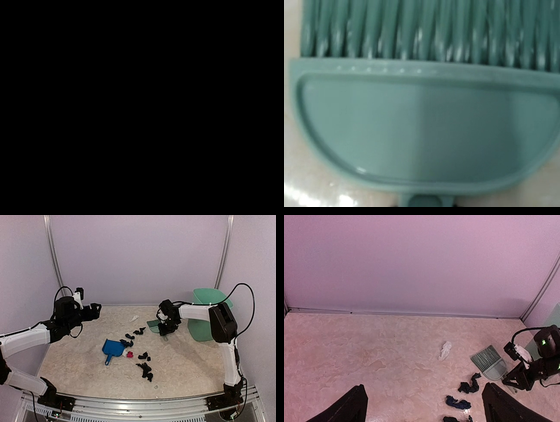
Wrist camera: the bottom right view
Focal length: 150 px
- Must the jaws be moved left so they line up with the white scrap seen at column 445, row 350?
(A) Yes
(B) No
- (B)
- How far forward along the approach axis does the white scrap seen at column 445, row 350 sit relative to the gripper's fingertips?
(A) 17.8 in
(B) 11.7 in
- (B)
